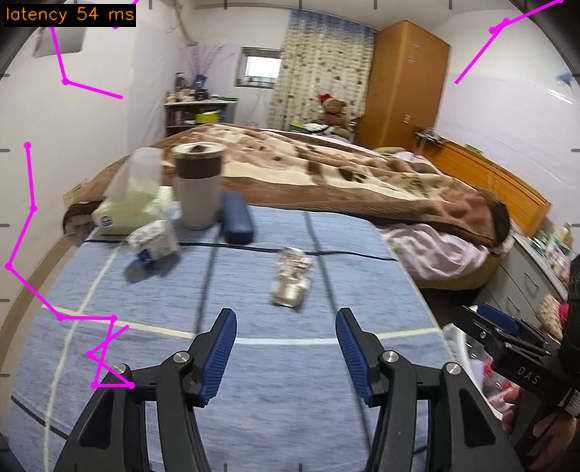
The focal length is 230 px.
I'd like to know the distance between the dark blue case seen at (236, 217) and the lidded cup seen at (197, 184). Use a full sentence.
Between the dark blue case seen at (236, 217) and the lidded cup seen at (197, 184), the distance is 8.4 cm.
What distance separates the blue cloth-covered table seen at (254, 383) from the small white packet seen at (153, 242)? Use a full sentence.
The distance separating the blue cloth-covered table seen at (254, 383) and the small white packet seen at (153, 242) is roughly 20.5 cm.
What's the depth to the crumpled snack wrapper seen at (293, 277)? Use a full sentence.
In this image, the depth of the crumpled snack wrapper seen at (293, 277) is roughly 26.0 cm.
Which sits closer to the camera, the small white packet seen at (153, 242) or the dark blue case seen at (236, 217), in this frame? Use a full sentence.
Looking at the small white packet seen at (153, 242) and the dark blue case seen at (236, 217), the camera sits closer to the small white packet.
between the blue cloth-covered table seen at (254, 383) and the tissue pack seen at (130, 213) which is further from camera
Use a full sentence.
Of the blue cloth-covered table seen at (254, 383) and the tissue pack seen at (130, 213), the camera is farther from the tissue pack.
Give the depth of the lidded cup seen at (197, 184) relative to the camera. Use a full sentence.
The range from the camera to the lidded cup seen at (197, 184) is 31.4 cm.
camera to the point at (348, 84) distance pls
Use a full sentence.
The range from the camera to the point at (348, 84) is 211.8 cm.
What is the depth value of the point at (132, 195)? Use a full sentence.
The camera sees the point at (132, 195) at a depth of 28.7 cm.
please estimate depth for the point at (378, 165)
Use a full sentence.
From the viewpoint of this photo, the point at (378, 165) is 108.5 cm away.
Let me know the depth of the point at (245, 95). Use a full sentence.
The distance from the camera to the point at (245, 95) is 221.9 cm.
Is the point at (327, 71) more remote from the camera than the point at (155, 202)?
yes
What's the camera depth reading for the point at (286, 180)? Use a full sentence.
From the lens, the point at (286, 180) is about 73.0 cm away.
